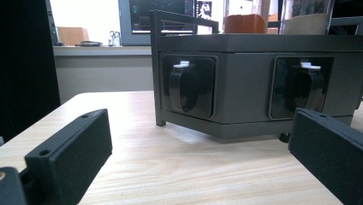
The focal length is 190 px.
Q1. What is the depth value of the rack seen at 248,80 (inches)? Roughly is fine.
A1. approximately 8 inches

Q2. Camera distance of point 180,136 (inches)? Roughly is fine.
A2. approximately 10 inches

Q3. How far is the rack seen at 248,80 located from point 63,98 (inches)? Roughly is fine.
A3. approximately 67 inches

